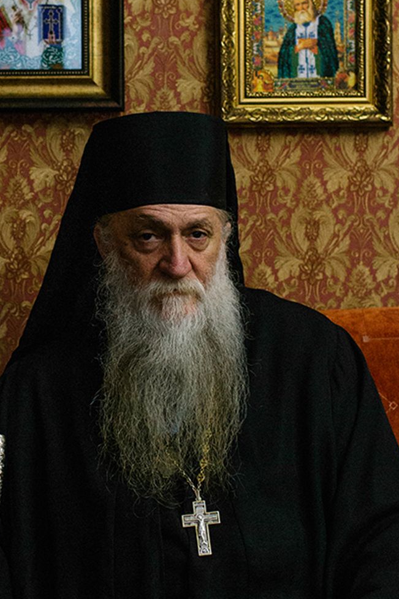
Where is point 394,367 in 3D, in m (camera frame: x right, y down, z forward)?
(0.45, 0.15, 2.63)

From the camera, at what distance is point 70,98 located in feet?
9.35

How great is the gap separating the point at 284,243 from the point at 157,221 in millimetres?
774

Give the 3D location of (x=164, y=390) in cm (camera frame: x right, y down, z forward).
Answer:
(-8, 19, 231)

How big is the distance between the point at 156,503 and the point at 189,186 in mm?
656

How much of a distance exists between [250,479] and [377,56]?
4.20ft

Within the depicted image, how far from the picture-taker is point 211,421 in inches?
91.1

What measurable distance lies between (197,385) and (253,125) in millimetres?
913

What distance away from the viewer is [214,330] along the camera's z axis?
2333 millimetres

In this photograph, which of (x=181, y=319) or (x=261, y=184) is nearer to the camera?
(x=181, y=319)

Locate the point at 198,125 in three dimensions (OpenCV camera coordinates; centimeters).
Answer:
(0, -38, 234)

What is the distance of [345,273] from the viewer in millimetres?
3024

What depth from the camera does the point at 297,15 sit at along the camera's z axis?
292 centimetres

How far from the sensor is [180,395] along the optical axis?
230cm

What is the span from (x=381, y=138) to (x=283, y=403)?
98 cm

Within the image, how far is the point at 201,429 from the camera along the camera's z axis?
2.30 metres

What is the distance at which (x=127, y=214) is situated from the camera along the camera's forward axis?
7.65 feet

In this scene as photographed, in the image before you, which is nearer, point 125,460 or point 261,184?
point 125,460

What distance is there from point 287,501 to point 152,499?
0.27 m

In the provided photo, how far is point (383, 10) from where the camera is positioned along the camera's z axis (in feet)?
9.60

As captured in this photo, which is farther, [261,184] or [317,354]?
[261,184]
